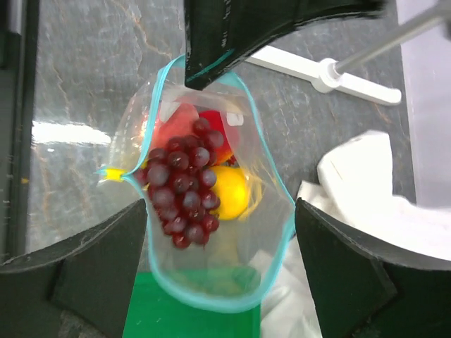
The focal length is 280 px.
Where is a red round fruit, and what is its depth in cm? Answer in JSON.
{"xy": [177, 158], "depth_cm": 26.2}
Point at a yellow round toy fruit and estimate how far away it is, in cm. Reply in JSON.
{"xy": [230, 188], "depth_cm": 34.5}
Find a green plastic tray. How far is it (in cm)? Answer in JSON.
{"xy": [156, 315], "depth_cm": 36.6}
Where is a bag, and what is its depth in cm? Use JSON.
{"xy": [148, 127], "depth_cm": 19.6}
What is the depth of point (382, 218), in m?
0.38
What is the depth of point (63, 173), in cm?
34.6
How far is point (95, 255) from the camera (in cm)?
8.9
